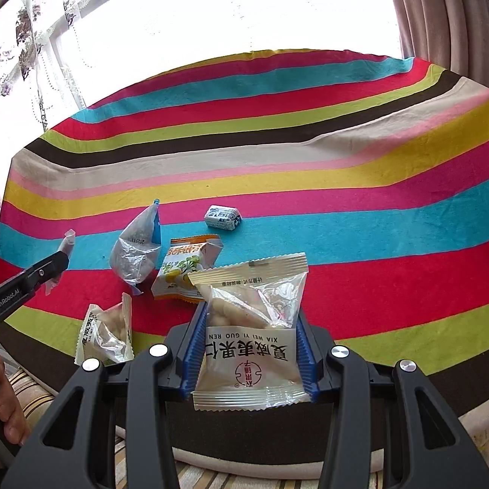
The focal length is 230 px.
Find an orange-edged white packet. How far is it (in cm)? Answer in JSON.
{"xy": [192, 253], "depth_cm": 18.1}
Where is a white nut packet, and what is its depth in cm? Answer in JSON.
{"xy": [249, 369], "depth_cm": 9.6}
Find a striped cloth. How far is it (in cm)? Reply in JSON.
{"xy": [387, 169], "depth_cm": 24.7}
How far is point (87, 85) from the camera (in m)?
0.52
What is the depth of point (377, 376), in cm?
6.5
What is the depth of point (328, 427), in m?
0.11
